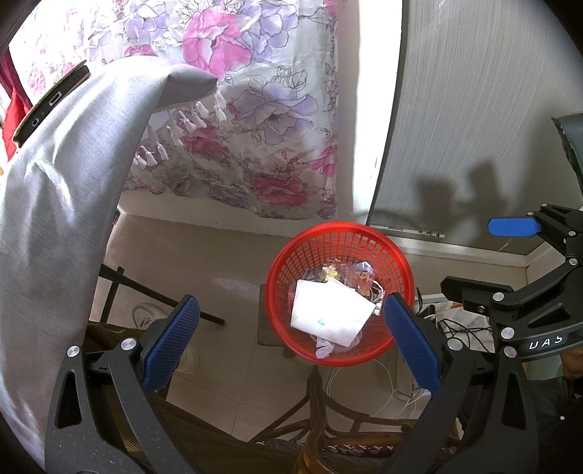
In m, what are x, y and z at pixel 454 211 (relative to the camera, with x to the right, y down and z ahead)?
(0.461, -0.070, 0.521)

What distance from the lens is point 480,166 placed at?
1.190ft

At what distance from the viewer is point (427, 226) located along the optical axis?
61.6 centimetres

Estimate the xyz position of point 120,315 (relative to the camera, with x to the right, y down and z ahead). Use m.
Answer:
(-0.735, 0.345, 0.733)

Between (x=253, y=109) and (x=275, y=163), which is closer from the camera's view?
(x=253, y=109)

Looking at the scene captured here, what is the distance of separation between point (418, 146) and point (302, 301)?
1.232 feet

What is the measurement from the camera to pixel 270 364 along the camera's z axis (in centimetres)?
62.7

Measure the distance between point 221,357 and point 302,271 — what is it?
19.00 inches

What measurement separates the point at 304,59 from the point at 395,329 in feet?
0.830

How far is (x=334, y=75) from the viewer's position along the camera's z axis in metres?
0.225

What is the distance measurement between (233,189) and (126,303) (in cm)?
75.8

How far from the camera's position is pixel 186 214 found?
842mm

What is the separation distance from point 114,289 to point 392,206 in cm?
98.0

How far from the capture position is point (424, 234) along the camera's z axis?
25.78 inches

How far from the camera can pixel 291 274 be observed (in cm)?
37.6

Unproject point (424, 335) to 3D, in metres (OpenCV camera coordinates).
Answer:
(0.051, 0.038, 0.071)

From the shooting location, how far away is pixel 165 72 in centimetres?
10.9

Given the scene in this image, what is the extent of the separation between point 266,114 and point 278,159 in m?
0.078

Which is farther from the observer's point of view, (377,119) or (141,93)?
(377,119)

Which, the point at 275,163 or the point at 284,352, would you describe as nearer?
the point at 275,163

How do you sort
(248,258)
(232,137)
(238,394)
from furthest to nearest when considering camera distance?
(248,258)
(238,394)
(232,137)

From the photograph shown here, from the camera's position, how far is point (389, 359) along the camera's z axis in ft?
1.834

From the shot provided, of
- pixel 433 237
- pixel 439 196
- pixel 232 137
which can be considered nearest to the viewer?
pixel 232 137
